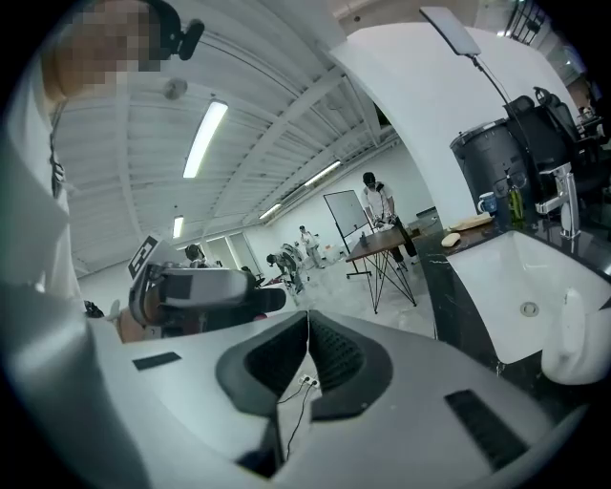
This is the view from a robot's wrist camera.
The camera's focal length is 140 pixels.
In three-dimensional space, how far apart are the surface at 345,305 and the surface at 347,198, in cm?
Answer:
229.4
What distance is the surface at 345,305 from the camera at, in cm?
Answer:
204.0
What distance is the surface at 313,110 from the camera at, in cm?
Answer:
186.9
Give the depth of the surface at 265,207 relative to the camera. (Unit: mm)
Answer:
4594
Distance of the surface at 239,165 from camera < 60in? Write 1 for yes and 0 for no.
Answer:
0
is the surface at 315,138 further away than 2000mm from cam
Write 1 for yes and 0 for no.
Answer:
1
